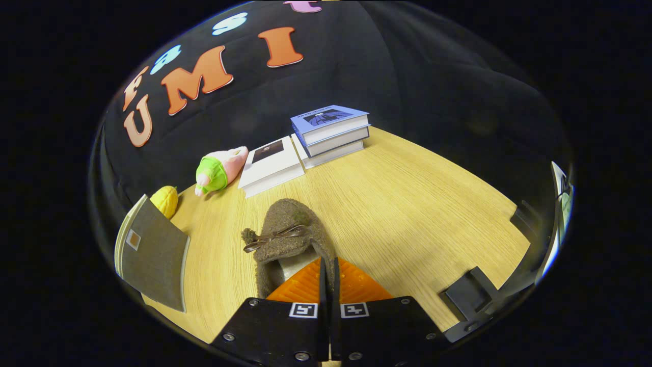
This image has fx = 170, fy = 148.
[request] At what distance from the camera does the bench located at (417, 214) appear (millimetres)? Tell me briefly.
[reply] Close to 217 mm.
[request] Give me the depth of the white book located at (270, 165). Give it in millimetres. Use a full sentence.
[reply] The camera is 404 mm from the white book located at (270, 165).
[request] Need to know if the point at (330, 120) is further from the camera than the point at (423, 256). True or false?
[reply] true
